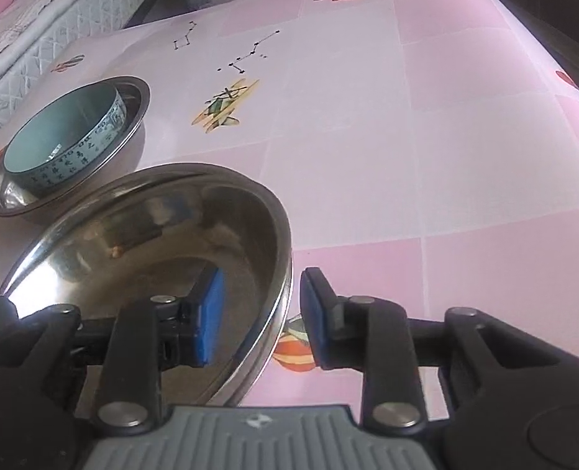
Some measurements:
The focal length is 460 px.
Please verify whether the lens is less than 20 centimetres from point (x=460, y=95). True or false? false
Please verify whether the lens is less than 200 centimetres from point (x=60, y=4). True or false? true
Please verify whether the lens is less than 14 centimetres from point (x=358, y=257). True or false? false
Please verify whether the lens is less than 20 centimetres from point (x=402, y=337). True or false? true
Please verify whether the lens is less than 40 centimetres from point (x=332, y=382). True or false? true
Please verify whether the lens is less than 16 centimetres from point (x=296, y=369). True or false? false
